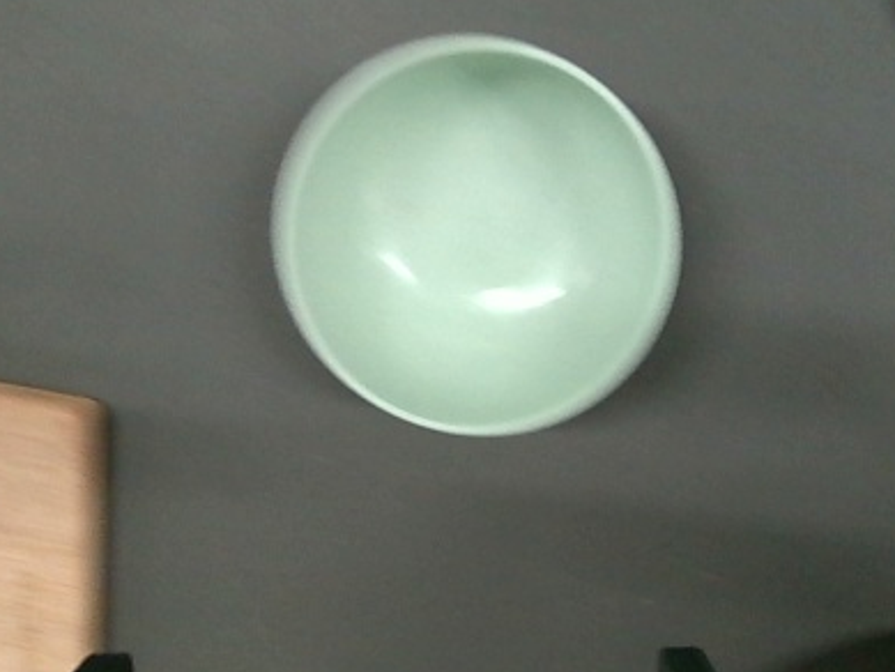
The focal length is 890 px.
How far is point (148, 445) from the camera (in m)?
0.399
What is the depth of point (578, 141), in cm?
32.2
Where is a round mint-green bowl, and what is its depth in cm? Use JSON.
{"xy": [477, 222], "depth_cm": 35.0}
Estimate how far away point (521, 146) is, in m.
0.336
